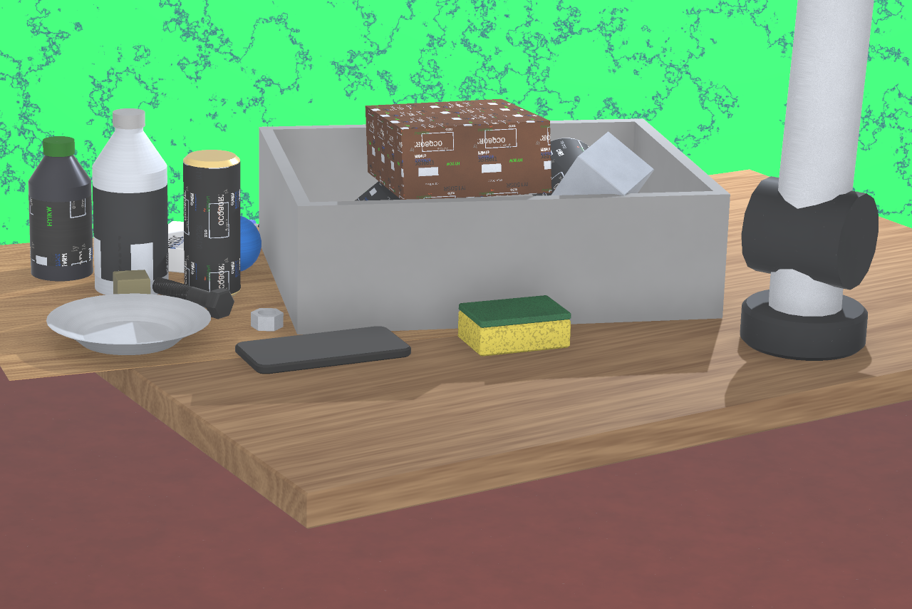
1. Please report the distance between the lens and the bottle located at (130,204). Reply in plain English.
Roughly 7.2 feet from the viewpoint.
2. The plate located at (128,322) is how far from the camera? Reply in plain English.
7.0 feet.
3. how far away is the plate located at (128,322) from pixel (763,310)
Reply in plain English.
I get 1.9 feet.
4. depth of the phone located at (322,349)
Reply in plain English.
Its depth is about 6.8 feet.
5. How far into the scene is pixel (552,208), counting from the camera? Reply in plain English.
The camera is 7.1 feet from pixel (552,208).
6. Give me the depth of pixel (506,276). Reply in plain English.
Pixel (506,276) sits about 7.1 feet away.
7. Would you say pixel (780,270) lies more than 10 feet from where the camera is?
no
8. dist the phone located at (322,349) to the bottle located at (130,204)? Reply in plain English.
My estimate is 0.9 feet.
